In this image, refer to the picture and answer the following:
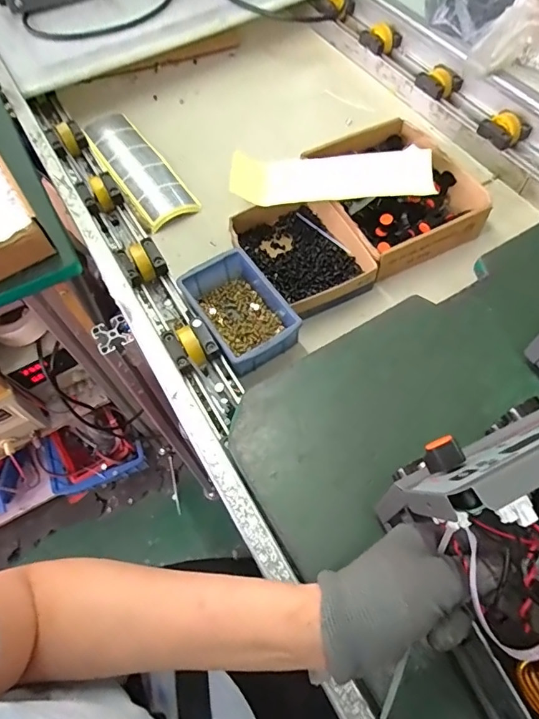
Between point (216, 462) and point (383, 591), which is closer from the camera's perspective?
point (383, 591)

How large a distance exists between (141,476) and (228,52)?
38.90 inches

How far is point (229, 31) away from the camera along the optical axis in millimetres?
881

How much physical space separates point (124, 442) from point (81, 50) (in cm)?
76.9

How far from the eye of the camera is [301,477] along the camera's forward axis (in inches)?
15.52

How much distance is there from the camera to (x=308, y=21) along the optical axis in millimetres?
874

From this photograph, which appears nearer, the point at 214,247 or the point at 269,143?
the point at 214,247

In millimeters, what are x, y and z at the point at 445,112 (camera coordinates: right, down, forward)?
(279, -393, 717)

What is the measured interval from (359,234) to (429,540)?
39.2 cm

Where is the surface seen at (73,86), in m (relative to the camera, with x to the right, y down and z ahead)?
(-0.342, -0.477, 0.789)

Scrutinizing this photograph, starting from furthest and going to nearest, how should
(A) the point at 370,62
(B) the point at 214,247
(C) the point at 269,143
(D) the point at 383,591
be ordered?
(A) the point at 370,62 → (C) the point at 269,143 → (B) the point at 214,247 → (D) the point at 383,591

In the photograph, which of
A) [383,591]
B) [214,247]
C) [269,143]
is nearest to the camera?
[383,591]

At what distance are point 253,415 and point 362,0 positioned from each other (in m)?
0.852

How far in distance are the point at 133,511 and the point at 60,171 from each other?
83.4cm

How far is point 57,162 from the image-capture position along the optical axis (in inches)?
24.88

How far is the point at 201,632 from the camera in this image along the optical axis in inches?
10.48

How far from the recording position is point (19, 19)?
825 mm

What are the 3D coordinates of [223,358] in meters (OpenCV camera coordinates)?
(-0.052, -0.001, 0.509)

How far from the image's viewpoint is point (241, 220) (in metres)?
0.613

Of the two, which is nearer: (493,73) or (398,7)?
(493,73)

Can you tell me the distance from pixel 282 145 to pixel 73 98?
38.0 cm

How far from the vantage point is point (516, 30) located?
617mm

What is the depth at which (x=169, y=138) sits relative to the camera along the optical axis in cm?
74.7
